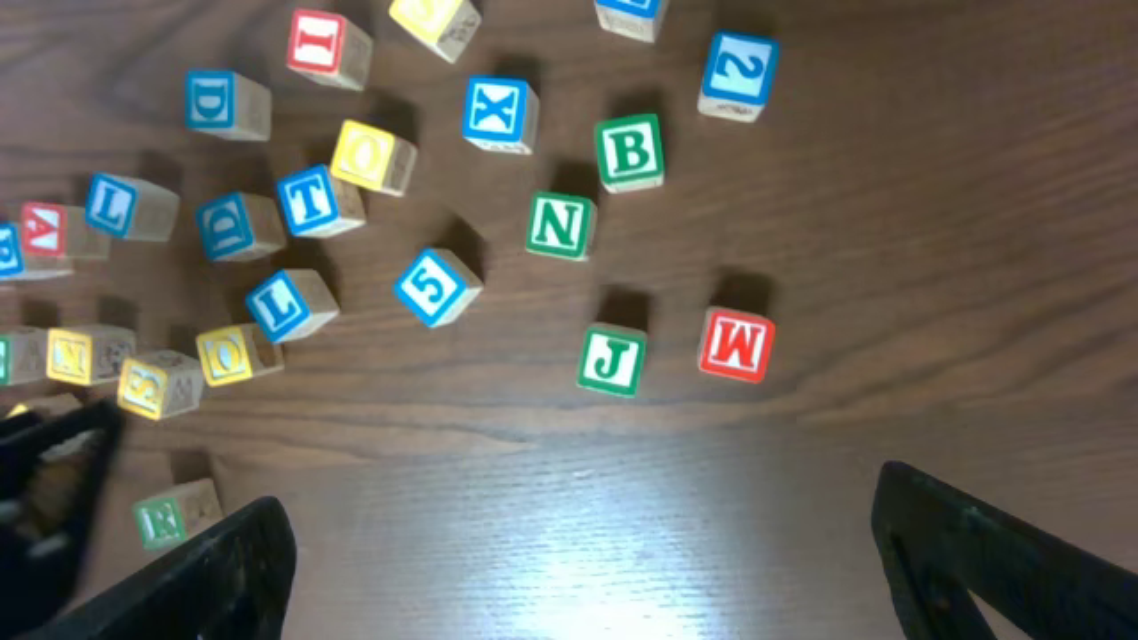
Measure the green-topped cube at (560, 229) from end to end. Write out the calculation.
Actual span ~ 3.0 cm
Endpoints: (556, 257), (566, 196)
Apparent span = sqrt((566 - 556)**2 + (257 - 196)**2) = 62 px
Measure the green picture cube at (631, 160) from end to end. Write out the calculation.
Actual span ~ 3.3 cm
Endpoints: (626, 118), (635, 189)
Apparent span = sqrt((635 - 626)**2 + (189 - 118)**2) = 72 px
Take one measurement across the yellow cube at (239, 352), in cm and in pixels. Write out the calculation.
Actual span ~ 3.0 cm
Endpoints: (233, 325), (246, 378)
Apparent span = sqrt((246 - 233)**2 + (378 - 325)**2) = 55 px
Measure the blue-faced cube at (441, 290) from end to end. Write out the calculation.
Actual span ~ 3.5 cm
Endpoints: (412, 262), (462, 311)
Apparent span = sqrt((462 - 412)**2 + (311 - 262)**2) = 70 px
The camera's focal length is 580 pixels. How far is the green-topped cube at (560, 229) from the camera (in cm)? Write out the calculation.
Depth = focal length * actual span / apparent span = 580 * 3.0 / 62 = 28.1 cm
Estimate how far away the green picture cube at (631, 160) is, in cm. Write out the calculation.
Depth = focal length * actual span / apparent span = 580 * 3.3 / 72 = 26.6 cm
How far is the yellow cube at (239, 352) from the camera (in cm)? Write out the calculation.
Depth = focal length * actual span / apparent span = 580 * 3.0 / 55 = 31.6 cm
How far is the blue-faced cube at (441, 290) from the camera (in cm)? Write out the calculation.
Depth = focal length * actual span / apparent span = 580 * 3.5 / 70 = 29.0 cm
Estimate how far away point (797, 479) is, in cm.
30.3
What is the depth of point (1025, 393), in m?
0.281
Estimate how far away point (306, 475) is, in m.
0.351
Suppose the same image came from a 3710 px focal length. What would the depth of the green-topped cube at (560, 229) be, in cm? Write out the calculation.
Depth = focal length * actual span / apparent span = 3710 * 3.0 / 62 = 179.5 cm
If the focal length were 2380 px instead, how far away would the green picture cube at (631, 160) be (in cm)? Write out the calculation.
Depth = focal length * actual span / apparent span = 2380 * 3.3 / 72 = 109.1 cm
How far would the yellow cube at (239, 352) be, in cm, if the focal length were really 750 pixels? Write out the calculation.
Depth = focal length * actual span / apparent span = 750 * 3.0 / 55 = 40.9 cm
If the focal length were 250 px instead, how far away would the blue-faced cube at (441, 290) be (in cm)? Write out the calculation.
Depth = focal length * actual span / apparent span = 250 * 3.5 / 70 = 12.5 cm
